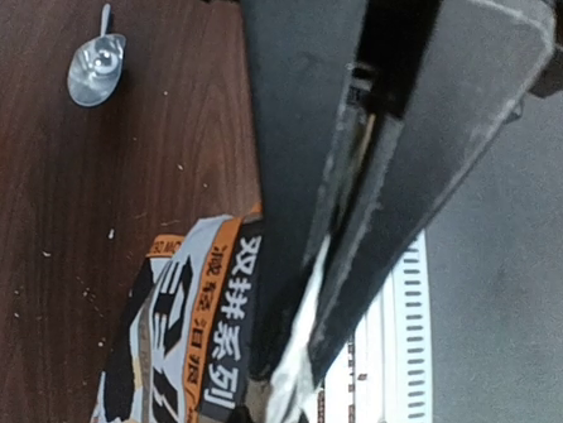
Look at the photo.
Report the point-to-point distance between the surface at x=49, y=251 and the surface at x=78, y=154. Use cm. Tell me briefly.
Somewhere around 10.4 centimeters.
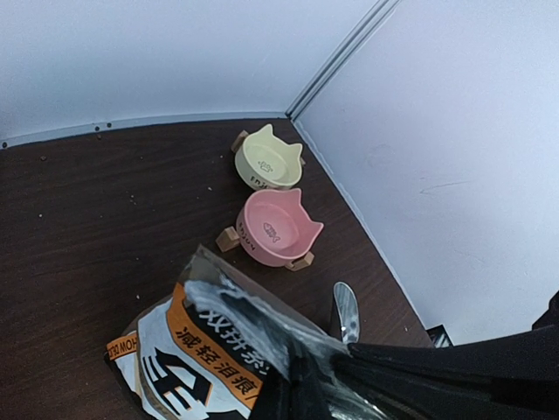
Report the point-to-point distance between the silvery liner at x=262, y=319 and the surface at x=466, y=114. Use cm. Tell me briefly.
Somewhere around 62.7 centimeters.
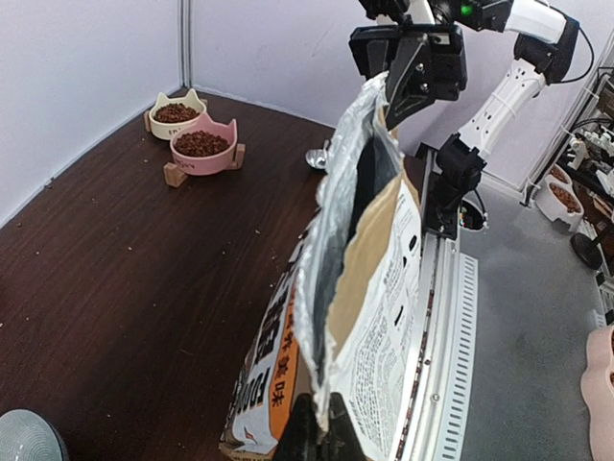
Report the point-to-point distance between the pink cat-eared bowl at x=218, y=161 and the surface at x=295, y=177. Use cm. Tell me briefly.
Somewhere around 15.2 centimeters.
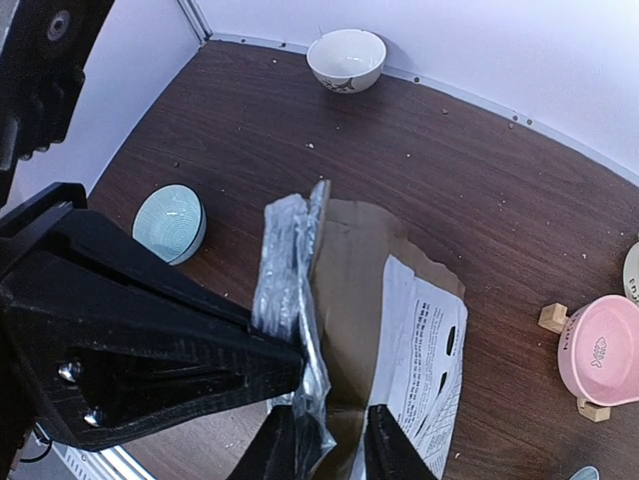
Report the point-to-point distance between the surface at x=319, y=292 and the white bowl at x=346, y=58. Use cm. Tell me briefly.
Somewhere around 50.5 centimeters.
